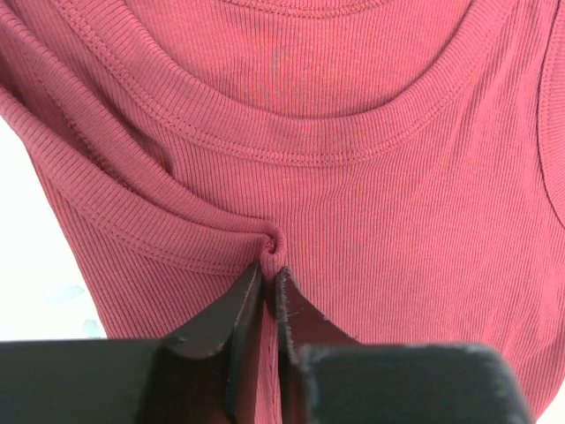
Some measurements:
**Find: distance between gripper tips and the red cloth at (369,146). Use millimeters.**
71 millimeters

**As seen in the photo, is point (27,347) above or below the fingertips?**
below

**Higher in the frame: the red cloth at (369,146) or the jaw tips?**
the red cloth at (369,146)

